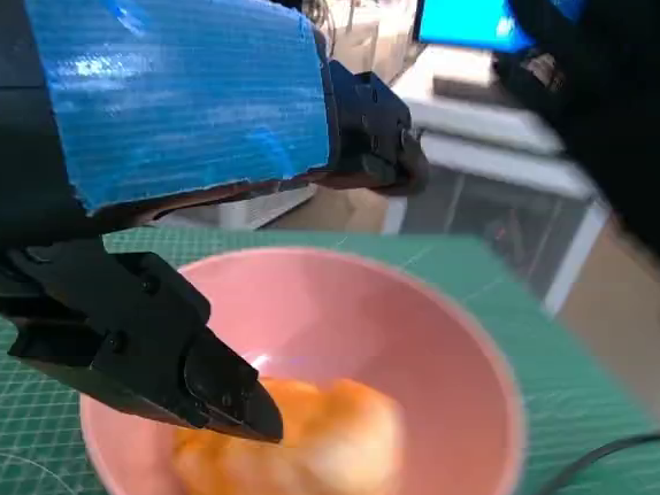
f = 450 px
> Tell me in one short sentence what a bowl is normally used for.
A bowl is normally used for holding food or other small items.
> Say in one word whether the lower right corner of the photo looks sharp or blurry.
Blurry
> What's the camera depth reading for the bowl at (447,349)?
10.8 inches
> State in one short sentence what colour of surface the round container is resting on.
The round container is resting on a green surface.
